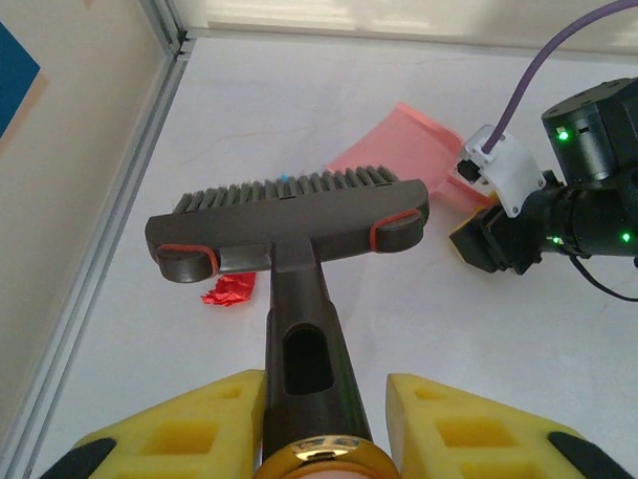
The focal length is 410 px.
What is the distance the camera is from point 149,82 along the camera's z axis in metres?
0.624

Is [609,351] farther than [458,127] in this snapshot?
No

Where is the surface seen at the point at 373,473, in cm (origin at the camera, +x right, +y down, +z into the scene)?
(0.9, 4.0, 7.0)

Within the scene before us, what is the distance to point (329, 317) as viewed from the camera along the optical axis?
11.5cm

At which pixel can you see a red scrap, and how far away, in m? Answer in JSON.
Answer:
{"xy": [228, 291], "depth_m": 0.433}

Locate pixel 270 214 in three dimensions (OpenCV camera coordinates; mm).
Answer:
(-22, -11, 187)

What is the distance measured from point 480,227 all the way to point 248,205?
0.863 feet

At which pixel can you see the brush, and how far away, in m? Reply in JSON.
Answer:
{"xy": [288, 223], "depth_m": 0.181}

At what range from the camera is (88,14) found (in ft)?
1.615

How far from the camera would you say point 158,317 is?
1.481ft

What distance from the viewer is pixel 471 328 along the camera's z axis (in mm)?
424

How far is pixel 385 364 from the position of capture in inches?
16.33

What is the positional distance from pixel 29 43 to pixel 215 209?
38.0 centimetres

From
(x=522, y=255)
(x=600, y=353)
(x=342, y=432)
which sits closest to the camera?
(x=342, y=432)

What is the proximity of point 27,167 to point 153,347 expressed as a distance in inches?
9.09

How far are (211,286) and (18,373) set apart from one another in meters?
0.226

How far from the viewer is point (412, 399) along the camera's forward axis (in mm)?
77

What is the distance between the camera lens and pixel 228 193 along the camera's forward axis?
0.213 metres

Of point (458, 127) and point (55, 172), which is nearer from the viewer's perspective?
point (55, 172)
